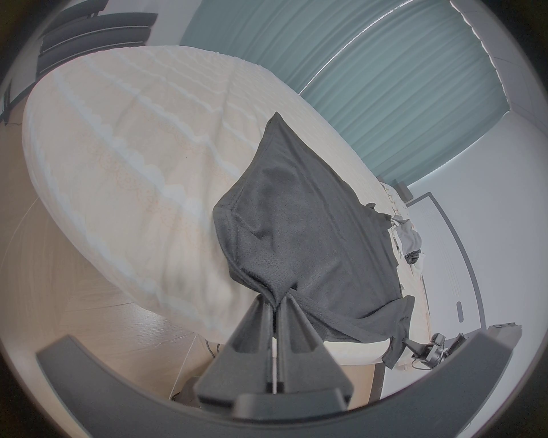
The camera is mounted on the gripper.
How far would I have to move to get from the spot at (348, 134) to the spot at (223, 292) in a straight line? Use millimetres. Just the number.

1819

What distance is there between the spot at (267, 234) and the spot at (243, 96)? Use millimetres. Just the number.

357

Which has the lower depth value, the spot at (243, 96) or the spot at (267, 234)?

spot at (267, 234)

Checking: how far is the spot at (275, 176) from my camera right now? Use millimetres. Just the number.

202

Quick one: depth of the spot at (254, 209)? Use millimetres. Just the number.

155

